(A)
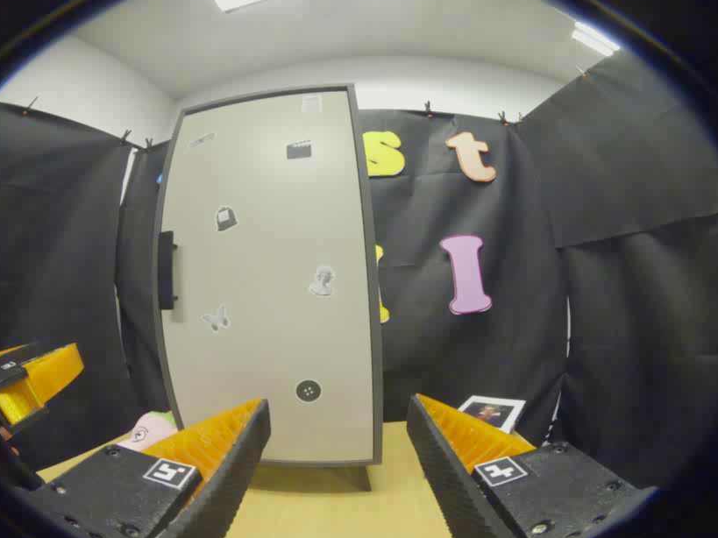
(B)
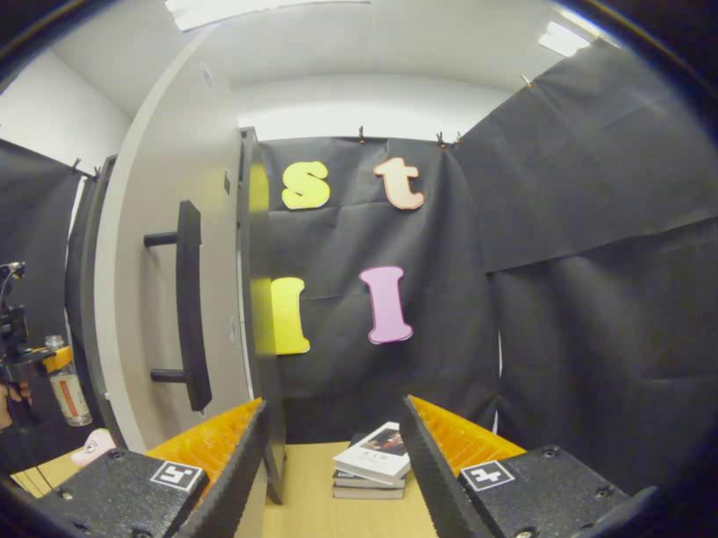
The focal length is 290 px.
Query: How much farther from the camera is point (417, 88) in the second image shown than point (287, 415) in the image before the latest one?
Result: 0.778 metres
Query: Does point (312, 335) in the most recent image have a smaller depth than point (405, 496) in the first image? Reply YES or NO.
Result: NO
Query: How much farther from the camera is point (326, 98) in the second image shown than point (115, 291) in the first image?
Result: 0.263 metres
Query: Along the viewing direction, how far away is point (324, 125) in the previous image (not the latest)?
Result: 0.476 metres
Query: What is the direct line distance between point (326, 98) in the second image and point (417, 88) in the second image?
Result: 0.497 metres
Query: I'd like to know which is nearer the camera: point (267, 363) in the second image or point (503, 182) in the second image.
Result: Point (267, 363) in the second image
